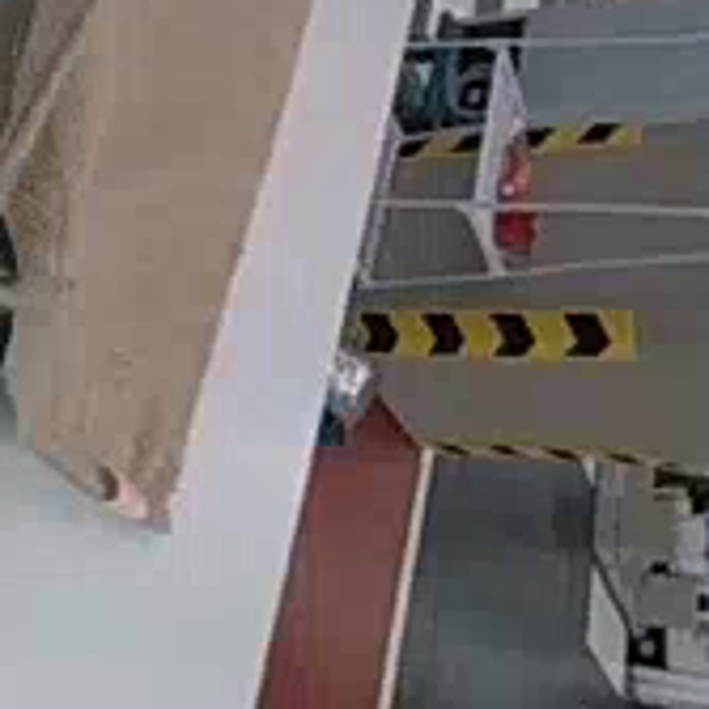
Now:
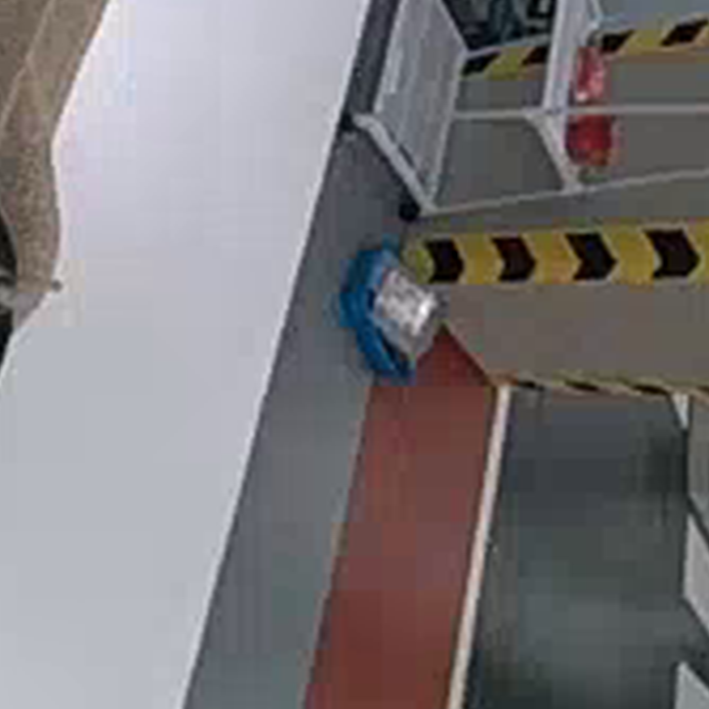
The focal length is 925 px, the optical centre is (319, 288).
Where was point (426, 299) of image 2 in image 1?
[362, 368]
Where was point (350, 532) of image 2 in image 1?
[284, 589]
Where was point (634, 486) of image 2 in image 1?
[545, 541]
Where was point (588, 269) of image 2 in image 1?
[509, 346]
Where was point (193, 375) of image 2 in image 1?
[259, 501]
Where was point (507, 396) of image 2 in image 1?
[431, 458]
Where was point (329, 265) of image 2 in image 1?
hidden
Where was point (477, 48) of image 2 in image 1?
[411, 133]
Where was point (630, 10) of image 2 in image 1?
[551, 109]
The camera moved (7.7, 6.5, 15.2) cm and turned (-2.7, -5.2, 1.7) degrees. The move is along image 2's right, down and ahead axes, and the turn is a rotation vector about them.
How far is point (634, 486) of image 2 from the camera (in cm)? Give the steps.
Same point in image 1: (545, 541)
Lens distortion: small
Without the rotation = (545, 541) rotated by (2.7, 5.2, -1.7) degrees = (640, 493)
Parallax in y = 493 - 486 = 7 px, too small to triangulate
Depth ≈ 490.1 cm
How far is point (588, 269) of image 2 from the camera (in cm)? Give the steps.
Same point in image 1: (509, 346)
Lens distortion: small
Without the rotation = (509, 346) rotated by (2.7, 5.2, -1.7) degrees = (599, 296)
Parallax in y = 296 - 269 = 27 px
Pixels from centre = 296 - 288 = 8 px
Depth = (focal length · move down - pixels from centre · move ahead) / parallax = (925 · 6.5 - 8 · 15.2) / 27 = (6012.5 - 121.6) / 27 = 5890.9 / 27 = 218.2 cm
